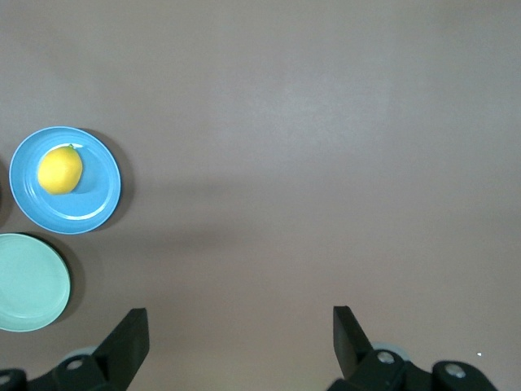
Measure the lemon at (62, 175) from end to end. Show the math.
Actual size ≈ 7.4 cm
Edges: (50, 151), (70, 191)
Size in pixels = √((70 - 50)² + (191 - 151)²) = 45 px
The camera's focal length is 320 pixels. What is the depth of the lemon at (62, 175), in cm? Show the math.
Distance = focal length × actual size / size in pixels = 320 × 7.4 / 45 = 52.6 cm
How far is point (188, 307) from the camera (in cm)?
64.9
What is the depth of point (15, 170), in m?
0.580
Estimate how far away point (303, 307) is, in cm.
65.1
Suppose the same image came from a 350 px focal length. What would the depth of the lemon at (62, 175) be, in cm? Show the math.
Distance = focal length × actual size / size in pixels = 350 × 7.4 / 45 = 57.6 cm
